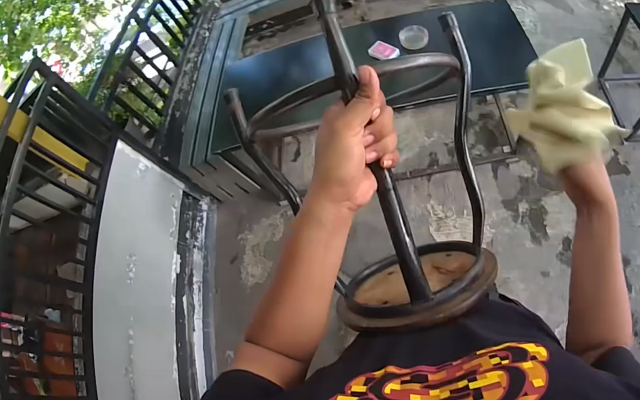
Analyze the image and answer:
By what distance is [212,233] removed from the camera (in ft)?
6.227

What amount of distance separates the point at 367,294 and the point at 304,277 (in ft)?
0.639

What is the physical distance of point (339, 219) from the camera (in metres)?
0.338

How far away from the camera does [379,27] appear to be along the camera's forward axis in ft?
6.480

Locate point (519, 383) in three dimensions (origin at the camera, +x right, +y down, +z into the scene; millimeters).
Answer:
(147, 148, 204)

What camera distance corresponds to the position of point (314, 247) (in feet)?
1.127

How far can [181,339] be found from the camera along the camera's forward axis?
1.521 meters

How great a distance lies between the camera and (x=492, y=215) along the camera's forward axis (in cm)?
141.6

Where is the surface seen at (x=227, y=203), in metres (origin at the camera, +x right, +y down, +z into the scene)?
(-0.542, 0.025, 1.945)

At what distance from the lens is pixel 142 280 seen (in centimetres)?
132.6

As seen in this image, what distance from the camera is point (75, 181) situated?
118.7cm

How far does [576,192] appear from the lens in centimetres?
30.9

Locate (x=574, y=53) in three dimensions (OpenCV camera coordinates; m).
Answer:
(0.304, -0.181, 0.301)

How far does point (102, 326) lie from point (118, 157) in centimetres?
68.0
